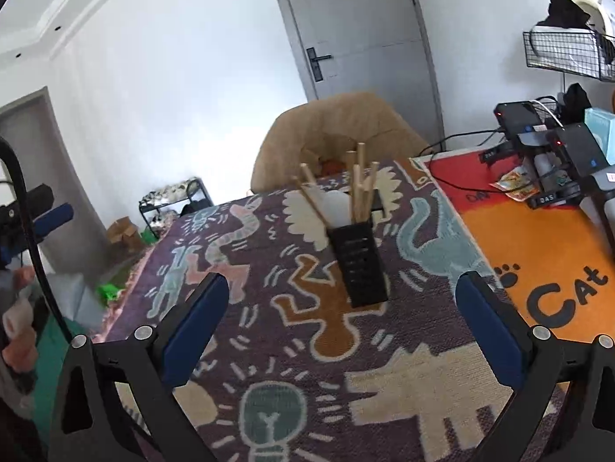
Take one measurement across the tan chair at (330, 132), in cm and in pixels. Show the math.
True size ≈ 21.7 cm
Opposite edges: (323, 98), (338, 164)
Apparent size = sqrt((338 - 323)^2 + (164 - 98)^2) = 68 px
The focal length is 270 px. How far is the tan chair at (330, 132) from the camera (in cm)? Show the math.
Depth = focal length * true size / apparent size = 270 * 21.7 / 68 = 86.2 cm
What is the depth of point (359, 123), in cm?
77.4
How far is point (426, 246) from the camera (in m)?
0.374
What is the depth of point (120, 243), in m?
2.019
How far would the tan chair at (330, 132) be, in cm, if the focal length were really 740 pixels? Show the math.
Depth = focal length * true size / apparent size = 740 * 21.7 / 68 = 236.1 cm
